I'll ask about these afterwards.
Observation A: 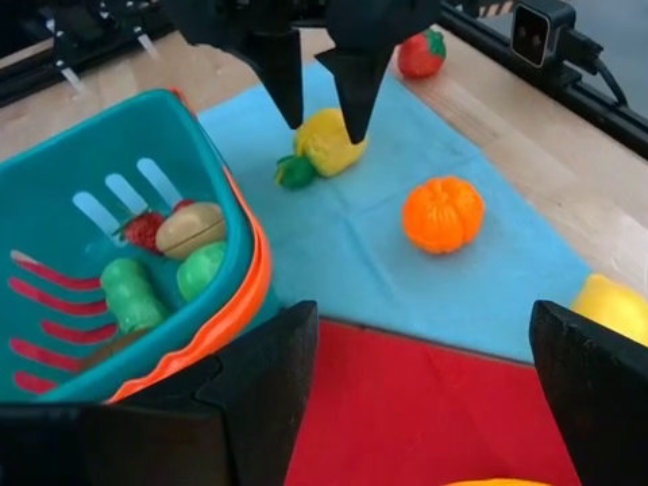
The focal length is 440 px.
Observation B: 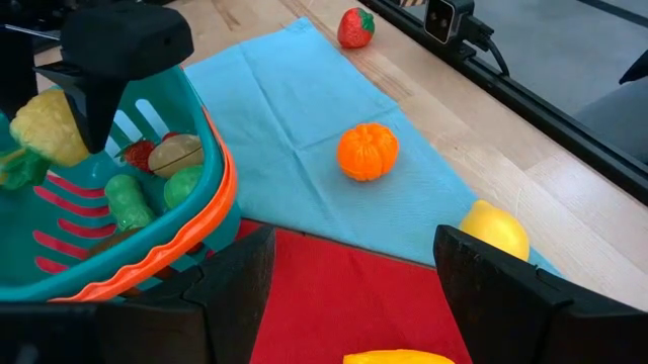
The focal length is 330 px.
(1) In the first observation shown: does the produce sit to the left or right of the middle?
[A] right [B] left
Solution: [A] right
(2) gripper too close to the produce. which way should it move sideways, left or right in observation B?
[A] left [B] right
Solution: [B] right
